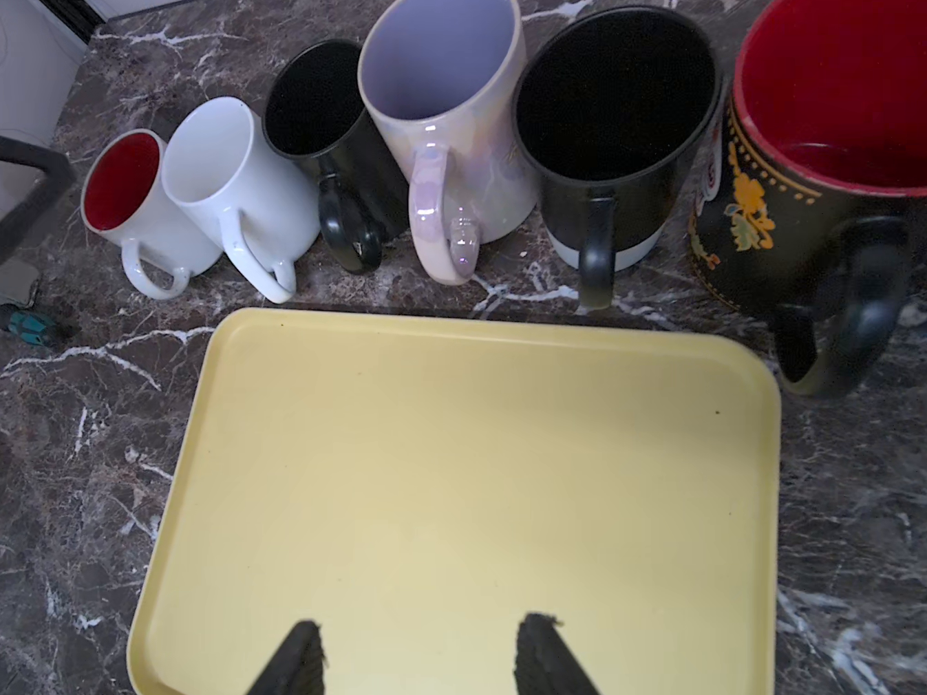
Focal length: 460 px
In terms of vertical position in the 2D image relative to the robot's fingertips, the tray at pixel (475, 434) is further up.
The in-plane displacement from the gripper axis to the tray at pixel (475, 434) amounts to 38 mm to the right and 73 mm down.
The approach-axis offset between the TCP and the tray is 183 mm.
